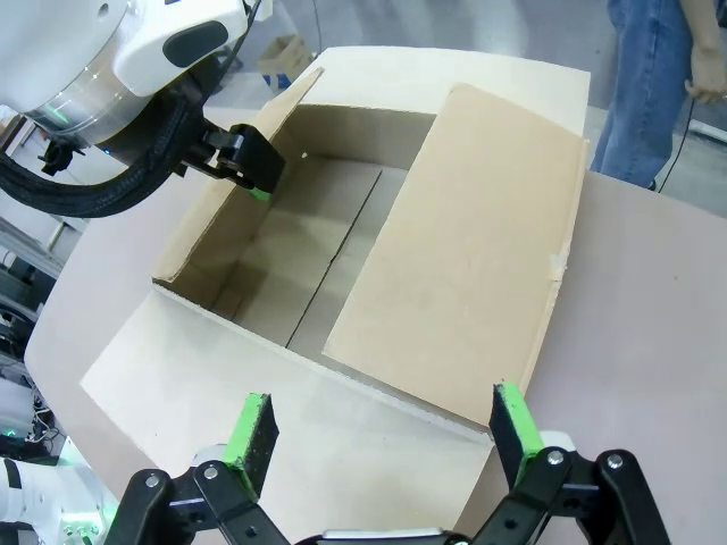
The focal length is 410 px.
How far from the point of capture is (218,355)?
1.027 feet

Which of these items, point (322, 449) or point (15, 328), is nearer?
point (322, 449)

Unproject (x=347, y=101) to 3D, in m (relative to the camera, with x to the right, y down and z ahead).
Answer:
(-0.018, -0.190, 0.408)

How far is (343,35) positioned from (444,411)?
229.1 cm

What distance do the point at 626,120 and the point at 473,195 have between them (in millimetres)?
840

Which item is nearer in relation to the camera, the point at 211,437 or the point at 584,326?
the point at 211,437

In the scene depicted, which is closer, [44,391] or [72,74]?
[72,74]

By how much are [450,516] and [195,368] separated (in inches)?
8.80

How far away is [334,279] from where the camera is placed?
1.414ft

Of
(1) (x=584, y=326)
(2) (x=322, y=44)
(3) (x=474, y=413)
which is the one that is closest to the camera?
(3) (x=474, y=413)

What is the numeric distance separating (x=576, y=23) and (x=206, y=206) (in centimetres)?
157.0

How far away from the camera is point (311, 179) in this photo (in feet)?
1.646

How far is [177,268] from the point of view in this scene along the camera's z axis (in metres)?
0.392

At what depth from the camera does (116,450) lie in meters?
0.430

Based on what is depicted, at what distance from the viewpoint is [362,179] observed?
476 millimetres

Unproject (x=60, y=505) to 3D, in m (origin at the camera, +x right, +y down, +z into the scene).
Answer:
(-0.493, 0.366, 0.464)

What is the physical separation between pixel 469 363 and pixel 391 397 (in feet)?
0.193

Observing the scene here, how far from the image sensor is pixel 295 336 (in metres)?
0.415

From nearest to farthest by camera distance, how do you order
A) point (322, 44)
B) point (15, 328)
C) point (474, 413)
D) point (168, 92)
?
1. point (168, 92)
2. point (474, 413)
3. point (15, 328)
4. point (322, 44)

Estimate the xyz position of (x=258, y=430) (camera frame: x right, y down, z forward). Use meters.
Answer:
(-0.033, 0.046, 0.118)

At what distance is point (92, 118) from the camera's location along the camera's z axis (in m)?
0.161

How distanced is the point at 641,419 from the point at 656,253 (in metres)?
0.163

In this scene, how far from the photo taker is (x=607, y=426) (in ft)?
0.958
